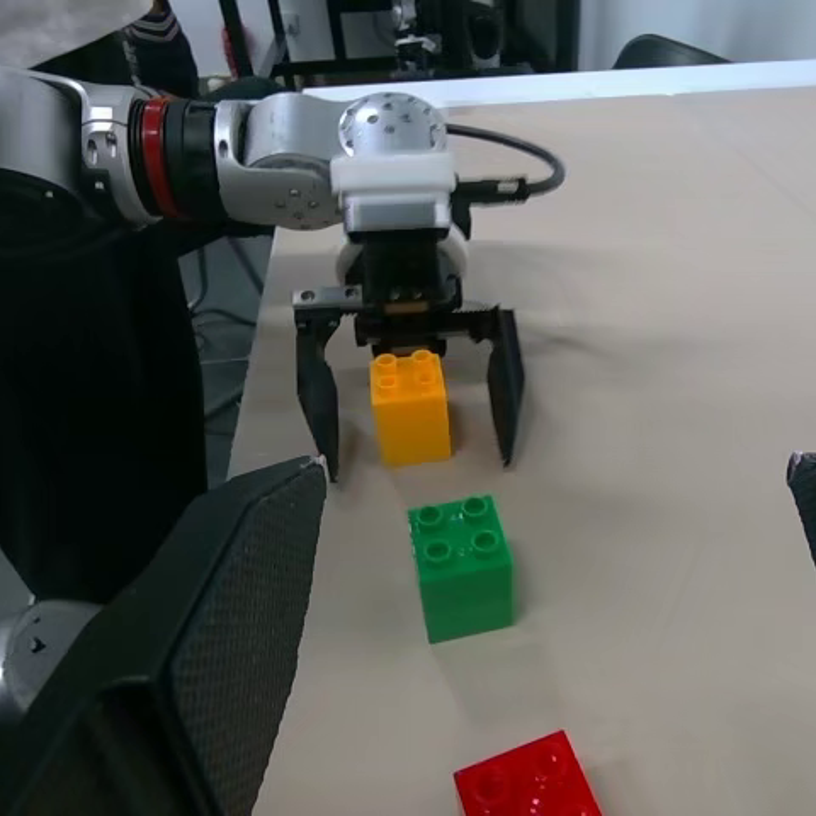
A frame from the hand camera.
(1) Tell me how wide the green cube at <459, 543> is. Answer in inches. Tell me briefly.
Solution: Measured across, the green cube at <459, 543> comes to 1.1 in.
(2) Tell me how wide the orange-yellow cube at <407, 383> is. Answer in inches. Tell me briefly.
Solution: Measured across, the orange-yellow cube at <407, 383> comes to 1.1 in.
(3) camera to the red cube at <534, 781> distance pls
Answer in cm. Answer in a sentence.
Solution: The estimated depth of the red cube at <534, 781> from the camera is 16.3 cm.
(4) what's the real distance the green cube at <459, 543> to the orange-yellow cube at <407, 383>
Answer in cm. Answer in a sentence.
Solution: Measured point to point, the green cube at <459, 543> and the orange-yellow cube at <407, 383> are 8.6 cm apart.
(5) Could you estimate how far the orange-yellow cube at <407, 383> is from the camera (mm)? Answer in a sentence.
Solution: The orange-yellow cube at <407, 383> is at a depth of 280 mm.
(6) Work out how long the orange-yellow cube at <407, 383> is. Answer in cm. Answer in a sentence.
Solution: The length of the orange-yellow cube at <407, 383> is about 4.6 cm.
